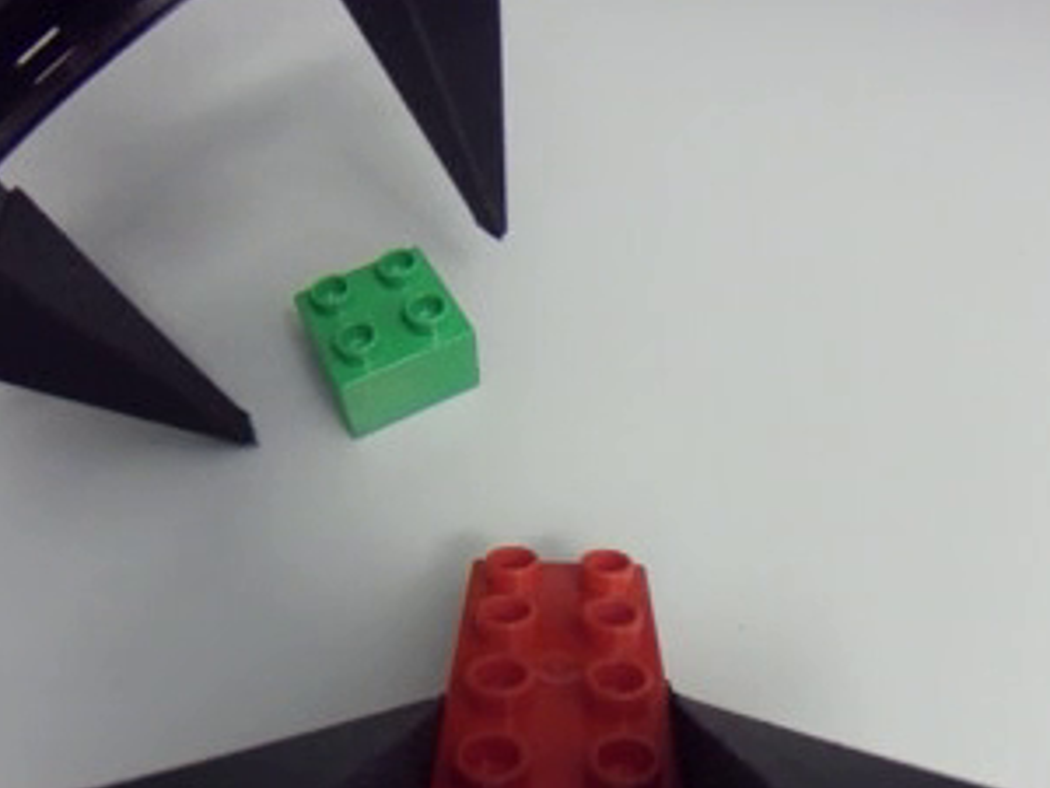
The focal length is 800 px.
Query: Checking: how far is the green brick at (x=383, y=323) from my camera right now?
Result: approx. 16.6 centimeters
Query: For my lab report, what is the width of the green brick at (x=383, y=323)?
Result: approx. 3.0 centimeters
